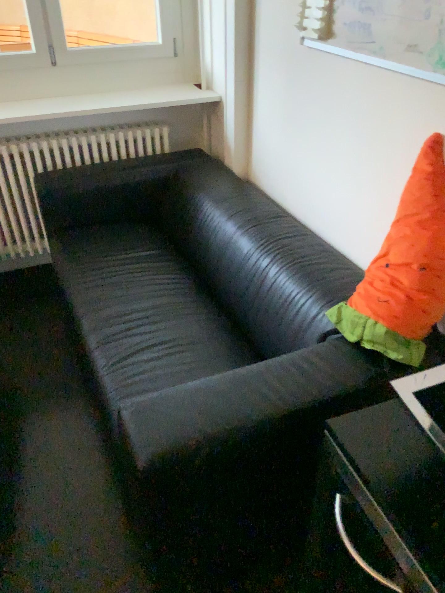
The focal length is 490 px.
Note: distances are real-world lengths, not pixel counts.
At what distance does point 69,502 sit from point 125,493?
29 cm

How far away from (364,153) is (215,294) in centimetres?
76

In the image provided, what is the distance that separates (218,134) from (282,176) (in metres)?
0.81

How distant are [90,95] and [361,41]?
5.14 feet

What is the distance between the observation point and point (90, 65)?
8.16 ft

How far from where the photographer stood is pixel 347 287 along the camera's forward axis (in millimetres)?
1479

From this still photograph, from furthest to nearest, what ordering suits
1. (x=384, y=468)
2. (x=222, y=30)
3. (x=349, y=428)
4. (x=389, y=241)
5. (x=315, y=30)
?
(x=222, y=30) > (x=315, y=30) > (x=389, y=241) > (x=349, y=428) > (x=384, y=468)

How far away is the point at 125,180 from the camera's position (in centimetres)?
233

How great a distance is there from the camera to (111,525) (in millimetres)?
1531

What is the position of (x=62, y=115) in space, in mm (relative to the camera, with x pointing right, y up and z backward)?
(-735, 807, -2271)

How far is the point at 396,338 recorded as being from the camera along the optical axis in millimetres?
1162

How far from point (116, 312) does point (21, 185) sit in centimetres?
118

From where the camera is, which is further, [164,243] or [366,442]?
[164,243]

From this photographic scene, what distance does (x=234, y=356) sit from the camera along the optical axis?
5.25 feet

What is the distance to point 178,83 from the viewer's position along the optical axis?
8.67 ft

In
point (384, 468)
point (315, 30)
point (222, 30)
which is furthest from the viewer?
point (222, 30)

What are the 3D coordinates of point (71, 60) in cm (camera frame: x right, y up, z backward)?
(-75, 115, -245)

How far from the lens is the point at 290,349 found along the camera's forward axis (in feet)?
4.91

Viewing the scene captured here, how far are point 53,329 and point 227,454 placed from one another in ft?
5.08

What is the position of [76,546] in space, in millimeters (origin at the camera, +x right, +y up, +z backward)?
(-438, -775, -1481)

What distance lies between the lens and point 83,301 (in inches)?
71.8

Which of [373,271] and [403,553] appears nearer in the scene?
[403,553]

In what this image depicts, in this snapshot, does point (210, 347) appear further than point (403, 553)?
Yes
